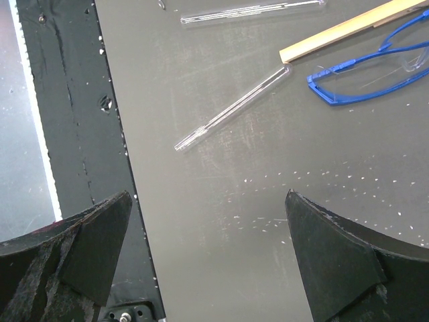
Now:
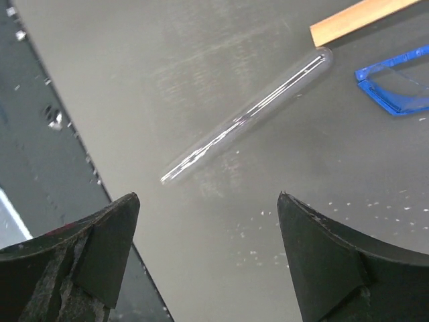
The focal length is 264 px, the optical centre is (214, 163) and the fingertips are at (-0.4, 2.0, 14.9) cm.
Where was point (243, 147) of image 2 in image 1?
[235, 128]
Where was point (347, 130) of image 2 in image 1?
[303, 116]
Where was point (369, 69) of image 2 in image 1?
[315, 75]
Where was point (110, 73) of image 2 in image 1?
[153, 76]
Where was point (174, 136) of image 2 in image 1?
[188, 119]
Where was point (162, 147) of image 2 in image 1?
[178, 127]
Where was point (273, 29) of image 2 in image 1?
[258, 53]
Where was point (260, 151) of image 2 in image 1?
[246, 131]
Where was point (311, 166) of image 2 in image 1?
[281, 142]
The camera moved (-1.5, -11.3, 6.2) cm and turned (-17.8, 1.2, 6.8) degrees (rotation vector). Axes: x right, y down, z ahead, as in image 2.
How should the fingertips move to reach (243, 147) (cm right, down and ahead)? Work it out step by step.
In image 1: (235, 128)
Lens distortion: small
Without the rotation = (235, 128) rotated by (17.8, -1.2, -6.8) degrees = (221, 36)
Parallax in y = 36 - 147 = -111 px
Pixels from centre = 36 - 163 = -127 px
Depth = (focal length * move down - pixels from centre * move ahead) / parallax = (264 * (-11.3) - (-127) * 6.2) / (-111) = (-2983.2 - (-787.4)) / (-111) = -2195.8 / (-111) = 19.8 cm
Right of the camera = (x - centre x) * depth / focal length = (243 - 214) * 19.8 / 264 = 2.2 cm
Down from the camera = (y - centre y) * depth / focal length = (147 - 163) * 19.8 / 264 = -1.2 cm
From the fingertips = (right, down, depth) - fingertips = (2.2, -1.2, 19.8) - (-0.4, 2.0, 14.9) = (2.6, -3.2, 4.9) cm
Is that point where the fingertips would close? no
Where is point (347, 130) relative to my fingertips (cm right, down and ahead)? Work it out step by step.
In image 1: (303, 116)
Lens distortion: small
Without the rotation = (303, 116) rotated by (17.8, -1.2, -6.8) degrees = (295, 12)
Parallax in y = 12 - 130 = -118 px
Pixels from centre = 12 - 163 = -151 px
Depth = (focal length * move down - pixels from centre * move ahead) / parallax = (264 * (-11.3) - (-151) * 6.2) / (-118) = (-2983.2 - (-936.2)) / (-118) = -2047 / (-118) = 17.3 cm
Right of the camera = (x - centre x) * depth / focal length = (347 - 214) * 17.3 / 264 = 8.7 cm
Down from the camera = (y - centre y) * depth / focal length = (130 - 163) * 17.3 / 264 = -2.2 cm
From the fingertips = (right, down, depth) - fingertips = (8.7, -2.2, 17.3) - (-0.4, 2.0, 14.9) = (9.1, -4.2, 2.4) cm
Is that point where the fingertips would close? no
